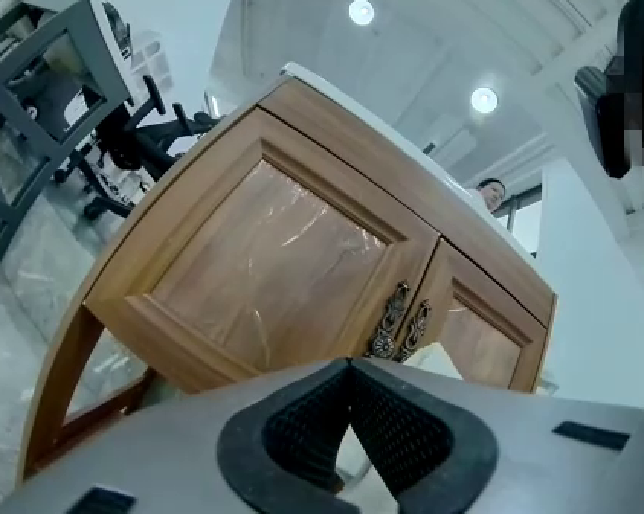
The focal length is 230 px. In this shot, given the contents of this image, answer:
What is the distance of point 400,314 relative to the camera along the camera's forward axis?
0.751 feet

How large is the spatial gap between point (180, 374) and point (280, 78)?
0.359 m

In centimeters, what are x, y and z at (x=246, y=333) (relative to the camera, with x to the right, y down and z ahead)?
(-7.0, 7.0, 20.5)

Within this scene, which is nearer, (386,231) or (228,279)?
(228,279)

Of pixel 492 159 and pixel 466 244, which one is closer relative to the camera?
pixel 466 244

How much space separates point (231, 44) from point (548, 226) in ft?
24.571

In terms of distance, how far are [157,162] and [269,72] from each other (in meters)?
5.723

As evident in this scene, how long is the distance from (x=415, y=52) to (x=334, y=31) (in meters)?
1.652

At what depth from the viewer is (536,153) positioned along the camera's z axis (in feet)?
10.719

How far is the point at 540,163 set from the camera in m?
3.284

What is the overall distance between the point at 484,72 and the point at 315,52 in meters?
3.482

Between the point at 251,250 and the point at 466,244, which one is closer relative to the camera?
the point at 251,250

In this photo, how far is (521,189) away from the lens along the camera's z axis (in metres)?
3.949

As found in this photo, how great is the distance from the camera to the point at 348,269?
237 mm

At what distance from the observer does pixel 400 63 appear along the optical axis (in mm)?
3492

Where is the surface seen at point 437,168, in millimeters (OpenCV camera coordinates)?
(165, -128, 293)

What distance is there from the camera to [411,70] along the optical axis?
11.585ft

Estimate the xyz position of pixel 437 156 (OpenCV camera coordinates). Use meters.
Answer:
(2.858, -2.533, 5.034)

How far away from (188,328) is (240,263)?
77mm

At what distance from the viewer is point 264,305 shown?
213mm

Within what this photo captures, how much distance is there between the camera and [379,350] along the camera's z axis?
19.9 cm

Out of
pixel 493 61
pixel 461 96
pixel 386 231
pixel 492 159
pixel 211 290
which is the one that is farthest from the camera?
pixel 492 159

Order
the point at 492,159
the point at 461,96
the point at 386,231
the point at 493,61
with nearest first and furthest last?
the point at 386,231
the point at 493,61
the point at 461,96
the point at 492,159
